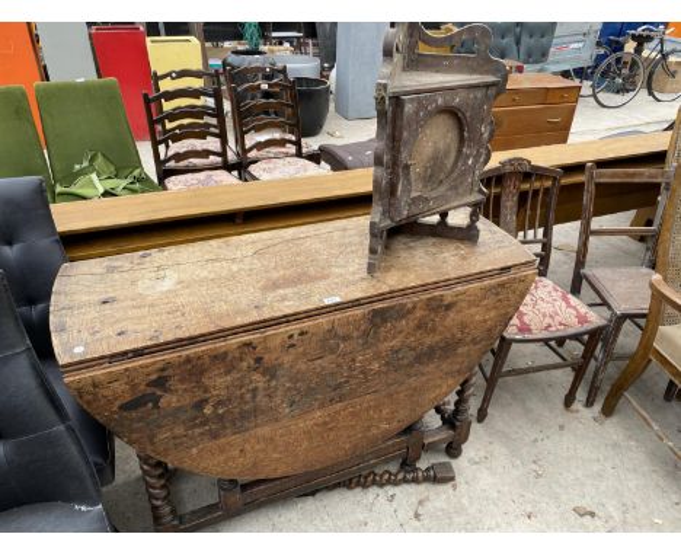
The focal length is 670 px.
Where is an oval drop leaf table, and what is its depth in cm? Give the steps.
Location: (278, 344)
Opposite edges: (64, 374), (518, 304)
Apparent size = √((518 - 64)² + (374 - 304)²) = 459 px
Physical size ≈ 127.7 cm
Distance = focal length × physical size / apparent size = 670 × 127.7 / 459 = 186.4 cm
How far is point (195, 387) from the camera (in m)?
1.720
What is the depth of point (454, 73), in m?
1.817
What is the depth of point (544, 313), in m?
2.392
